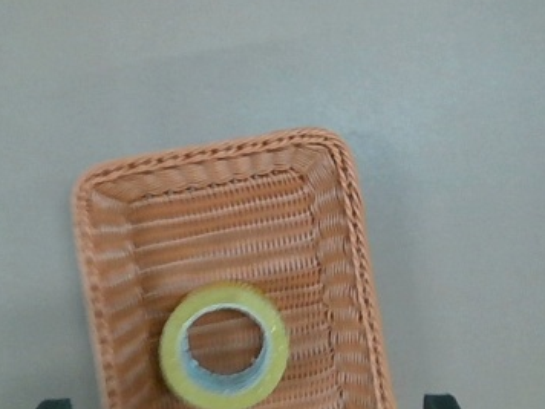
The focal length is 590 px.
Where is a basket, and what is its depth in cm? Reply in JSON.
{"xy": [262, 212], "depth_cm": 56.4}
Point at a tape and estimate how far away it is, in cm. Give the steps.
Position in the image: (218, 394)
Endpoints: (177, 395), (271, 302)
Apparent size = √((271 - 177)² + (395 - 302)²) = 132 px
Physical size ≈ 11.7 cm
Distance from the camera = focal length × physical size / apparent size = 590 × 11.7 / 132 = 52.3 cm
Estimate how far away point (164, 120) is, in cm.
56.6
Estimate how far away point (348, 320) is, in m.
0.54
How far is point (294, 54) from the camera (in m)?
0.57
